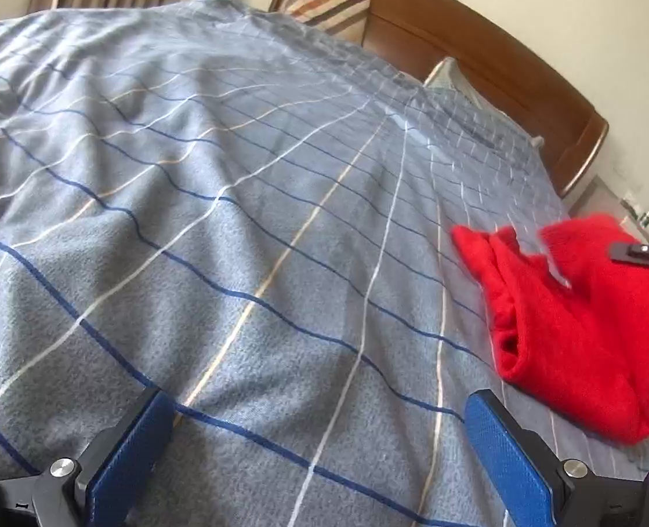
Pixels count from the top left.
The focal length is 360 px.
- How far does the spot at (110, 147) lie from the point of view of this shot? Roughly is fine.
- About 0.18 m
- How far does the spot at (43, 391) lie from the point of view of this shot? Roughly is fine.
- About 0.08 m
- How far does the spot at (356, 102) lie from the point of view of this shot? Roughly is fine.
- About 0.64 m
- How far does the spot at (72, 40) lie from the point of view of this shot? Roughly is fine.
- About 0.29 m
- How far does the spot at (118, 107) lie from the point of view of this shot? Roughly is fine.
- About 0.23 m
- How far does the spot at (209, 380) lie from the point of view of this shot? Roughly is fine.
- About 0.11 m
